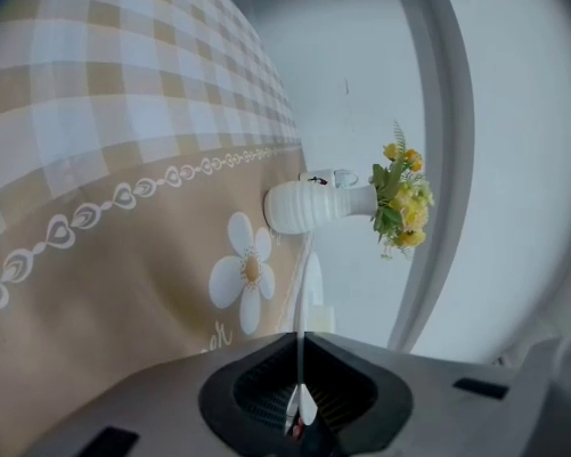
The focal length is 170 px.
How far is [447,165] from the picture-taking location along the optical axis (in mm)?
626

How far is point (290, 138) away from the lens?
577mm

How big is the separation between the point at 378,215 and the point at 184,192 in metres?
0.290

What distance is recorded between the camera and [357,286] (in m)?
0.981

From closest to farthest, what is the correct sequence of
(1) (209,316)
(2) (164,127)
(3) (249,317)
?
1. (2) (164,127)
2. (1) (209,316)
3. (3) (249,317)

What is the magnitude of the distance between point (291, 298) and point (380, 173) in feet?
1.203

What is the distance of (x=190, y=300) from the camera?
155mm

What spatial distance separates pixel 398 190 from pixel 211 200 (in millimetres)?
286

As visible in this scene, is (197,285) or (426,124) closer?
(197,285)

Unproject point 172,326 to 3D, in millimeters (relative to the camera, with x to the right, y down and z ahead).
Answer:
(-106, 88, 129)

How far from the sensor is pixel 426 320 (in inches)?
30.94

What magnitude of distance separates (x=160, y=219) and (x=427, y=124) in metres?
1.014

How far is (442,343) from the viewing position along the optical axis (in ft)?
2.719

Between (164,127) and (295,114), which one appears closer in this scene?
(164,127)

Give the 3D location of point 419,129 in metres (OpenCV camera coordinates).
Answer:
(0.610, -0.477, 0.616)

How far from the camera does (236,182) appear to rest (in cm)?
25.6

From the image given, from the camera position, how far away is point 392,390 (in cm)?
3.8

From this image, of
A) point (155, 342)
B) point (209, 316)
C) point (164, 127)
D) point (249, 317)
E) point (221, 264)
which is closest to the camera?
point (155, 342)

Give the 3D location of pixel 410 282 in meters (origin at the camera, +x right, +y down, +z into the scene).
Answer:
(0.769, 0.319, 0.873)

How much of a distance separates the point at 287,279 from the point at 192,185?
32.9cm

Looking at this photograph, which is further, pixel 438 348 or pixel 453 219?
pixel 438 348

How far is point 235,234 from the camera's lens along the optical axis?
0.241 meters

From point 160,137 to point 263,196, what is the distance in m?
0.217
